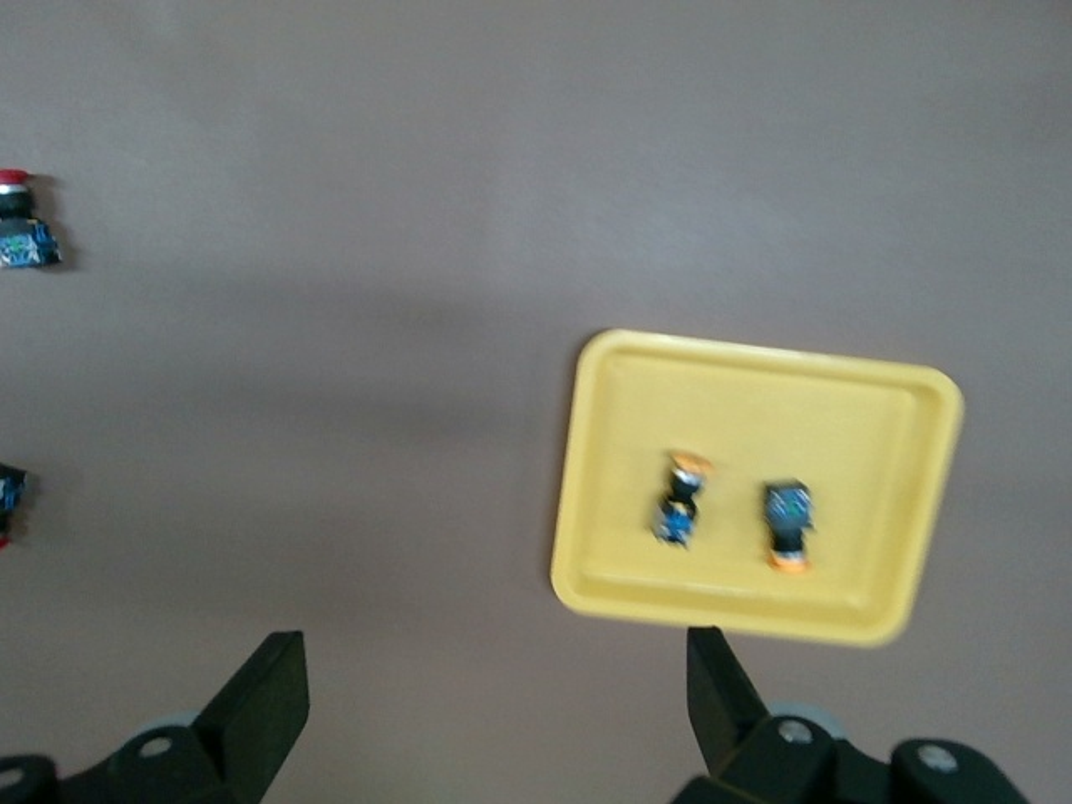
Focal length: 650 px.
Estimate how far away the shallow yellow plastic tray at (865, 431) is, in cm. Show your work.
Real span ≈ 33.4 cm
Edges: (565, 467), (934, 512)
Span in pixels = √((934 - 565)² + (512 - 467)²) = 372 px
Depth = focal length · real span / span in pixels = 650 · 33.4 / 372 = 58.4 cm
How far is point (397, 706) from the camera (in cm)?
65.6
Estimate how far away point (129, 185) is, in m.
0.555
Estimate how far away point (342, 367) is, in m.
0.585
